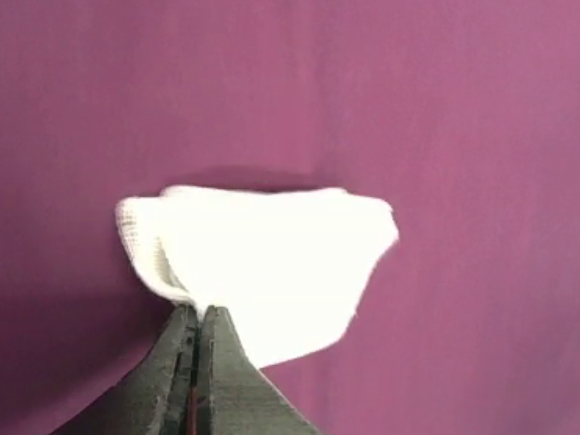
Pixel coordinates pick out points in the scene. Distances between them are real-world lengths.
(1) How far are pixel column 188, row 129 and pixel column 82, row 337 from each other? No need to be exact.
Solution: 5cm
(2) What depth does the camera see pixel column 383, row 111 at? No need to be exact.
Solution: 18cm
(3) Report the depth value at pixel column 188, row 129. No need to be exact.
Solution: 14cm
